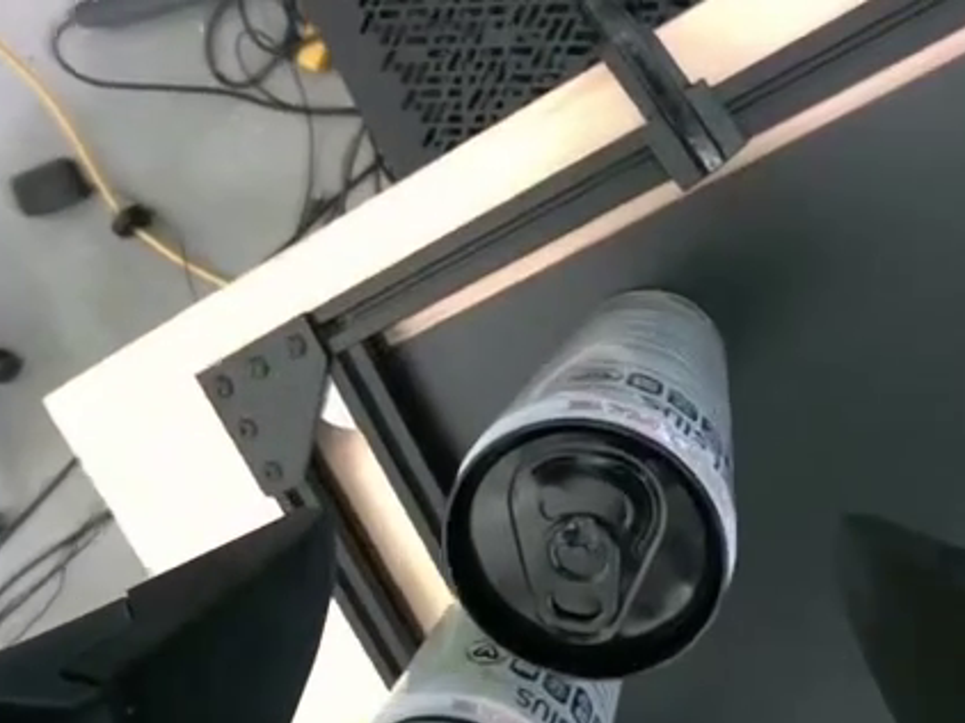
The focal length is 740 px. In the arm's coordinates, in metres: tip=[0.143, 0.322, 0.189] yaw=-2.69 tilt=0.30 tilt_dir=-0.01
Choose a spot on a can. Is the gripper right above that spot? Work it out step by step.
Can: pixel (588, 522)
Going straight down, the gripper lands at: (620, 489)
Offset right in the image ≈ -0.005 m
Offset up in the image ≈ -0.006 m
Image right, in the arm's axes = (cos(yaw), sin(yaw)) = (cos(-2.69), sin(-2.69)) = (-0.900, -0.436)
Image up, in the arm's axes = (-sin(yaw), cos(yaw)) = (0.436, -0.900)
Move = offset right × image right + offset up × image up = -0.005 × (-0.900, -0.436) + (-0.006) × (0.436, -0.900) = (0.002, 0.008) m
Target = tip + move = (0.143, 0.322) + (0.002, 0.008) = (0.145, 0.330) m
Distance to move = √(0.002² + 0.008²) = 0.008 m
Lined up (within 0.02 m)? 0.008 < 0.02, so yes
